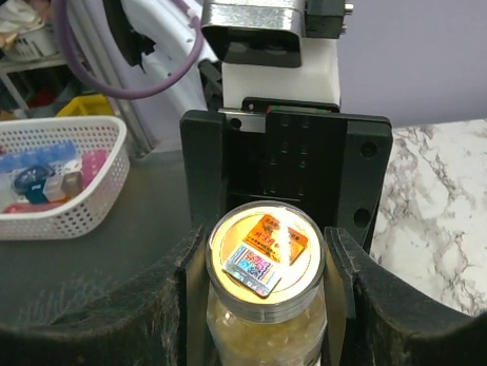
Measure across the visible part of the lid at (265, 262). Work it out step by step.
Physical span ≈ 4.1 cm
Opposite edges: (265, 201), (265, 322)
Span in pixels = 322 - 201 = 121 px
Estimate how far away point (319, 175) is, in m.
0.215
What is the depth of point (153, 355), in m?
0.065
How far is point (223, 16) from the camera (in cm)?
16.4
